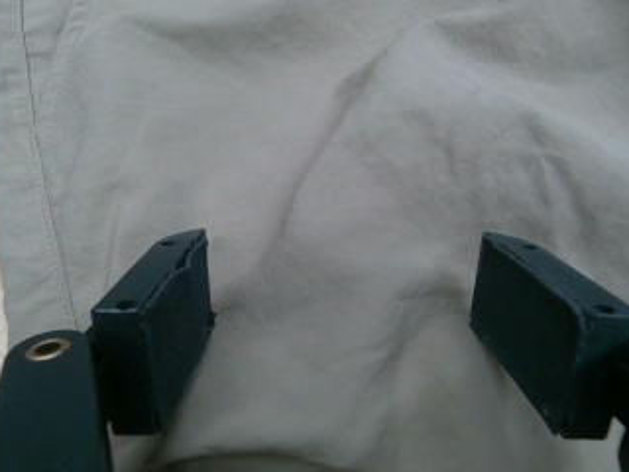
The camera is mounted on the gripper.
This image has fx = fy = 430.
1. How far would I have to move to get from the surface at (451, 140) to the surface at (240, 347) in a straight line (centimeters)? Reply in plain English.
Roughly 8.0 centimetres.
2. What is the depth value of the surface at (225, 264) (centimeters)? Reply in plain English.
Approximately 9.9 centimetres.
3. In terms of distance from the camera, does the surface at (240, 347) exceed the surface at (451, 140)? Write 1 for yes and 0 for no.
0
